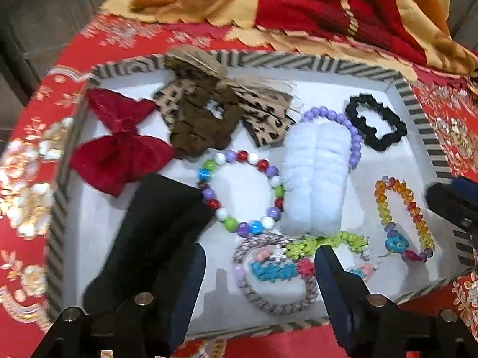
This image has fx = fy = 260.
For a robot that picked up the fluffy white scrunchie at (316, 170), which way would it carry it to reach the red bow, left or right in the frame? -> left
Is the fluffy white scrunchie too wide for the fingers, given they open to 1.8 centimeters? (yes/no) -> yes
